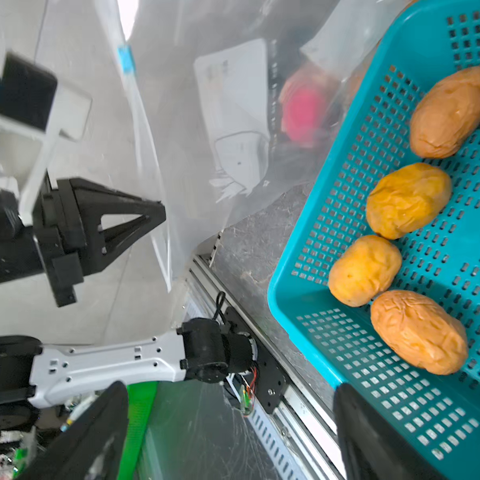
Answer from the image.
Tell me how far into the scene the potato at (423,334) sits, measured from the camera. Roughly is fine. Roughly 25 centimeters
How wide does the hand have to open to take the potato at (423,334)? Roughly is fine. Roughly 6 centimeters
